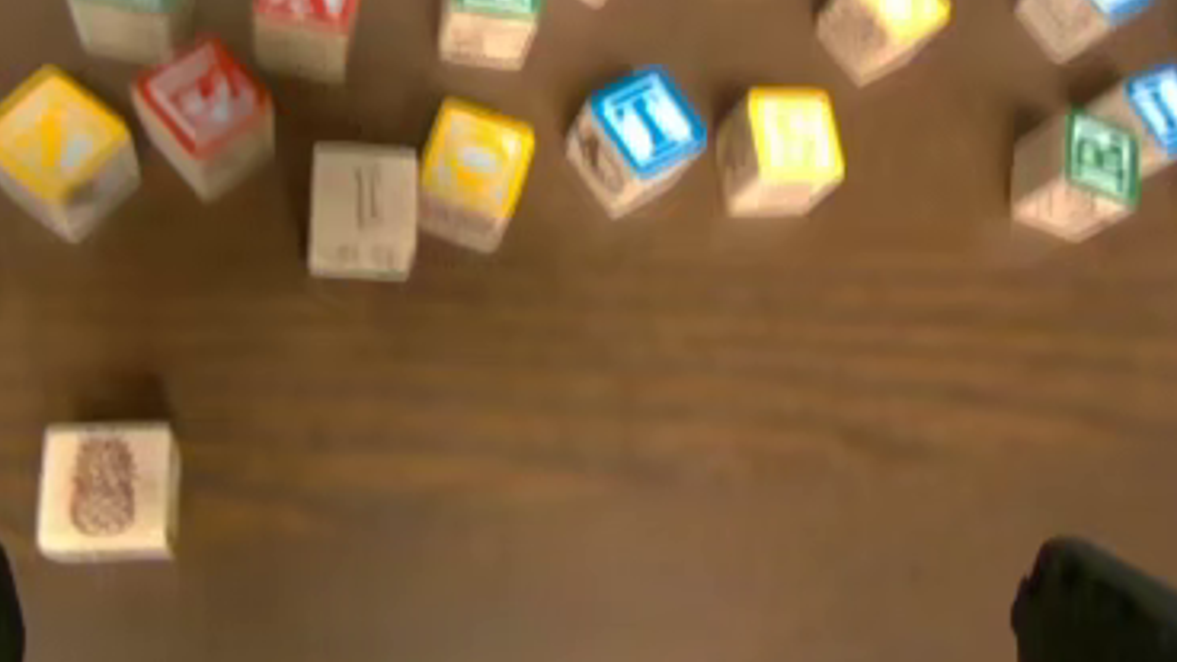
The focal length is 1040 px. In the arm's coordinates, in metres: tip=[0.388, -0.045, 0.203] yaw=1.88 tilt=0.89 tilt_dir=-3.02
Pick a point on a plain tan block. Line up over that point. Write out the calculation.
Plain tan block: at (107, 490)
Where the gripper would land: (336, 656)
Error right in the picture ~ -0.061 m
Error up in the picture ~ 0.036 m
Picture right, in the arm's axes = (cos(yaw), sin(yaw)) = (cos(1.88), sin(1.88)) = (-0.304, 0.953)
Picture up, in the arm's axes = (-sin(yaw), cos(yaw)) = (-0.953, -0.304)
Move = error right * picture right + error up * picture up = -0.061 * (-0.304, 0.953) + 0.036 * (-0.953, -0.304) = (-0.016, -0.069) m
Goal = tip + move = (0.388, -0.045) + (-0.016, -0.069) = (0.372, -0.114) m
Length of the move = sqrt((-0.016)**2 + (-0.069)**2) = 0.071 m
Lined up already (within 0.02 m)? 0.071 >= 0.02, so no
